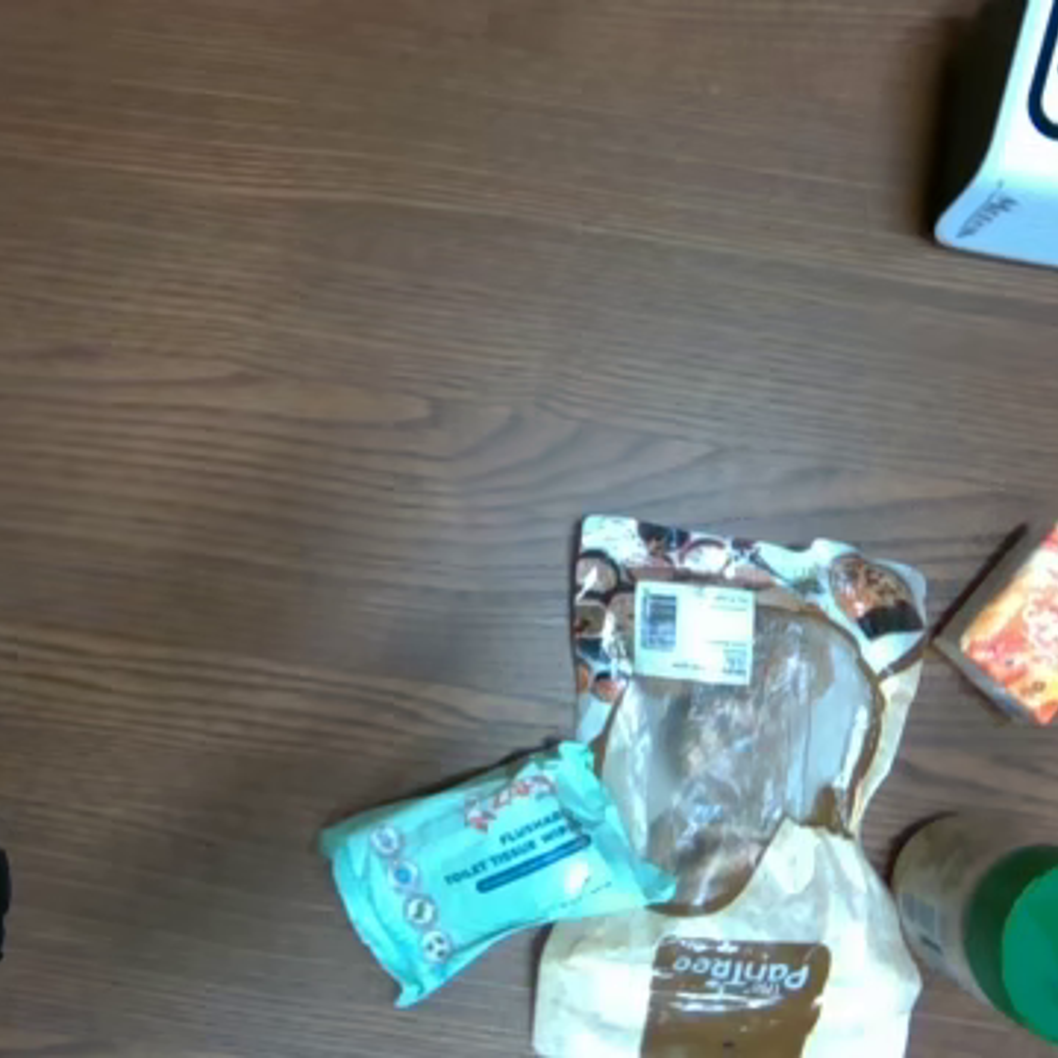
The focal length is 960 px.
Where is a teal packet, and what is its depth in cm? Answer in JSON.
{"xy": [498, 856], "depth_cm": 37.3}
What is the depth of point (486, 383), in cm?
42.7
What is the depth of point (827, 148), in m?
0.450
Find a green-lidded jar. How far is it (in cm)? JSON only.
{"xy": [994, 891], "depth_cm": 34.4}
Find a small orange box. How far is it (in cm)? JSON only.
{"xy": [1027, 636], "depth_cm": 40.2}
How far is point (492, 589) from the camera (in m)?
0.417
